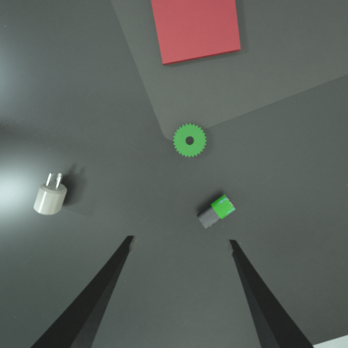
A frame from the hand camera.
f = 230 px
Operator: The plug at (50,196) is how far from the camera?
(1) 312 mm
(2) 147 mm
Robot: 1
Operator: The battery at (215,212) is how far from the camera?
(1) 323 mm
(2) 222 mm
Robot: 1
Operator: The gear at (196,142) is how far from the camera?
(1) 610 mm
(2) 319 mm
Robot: 2
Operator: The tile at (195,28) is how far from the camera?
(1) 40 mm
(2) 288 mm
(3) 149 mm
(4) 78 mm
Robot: 2
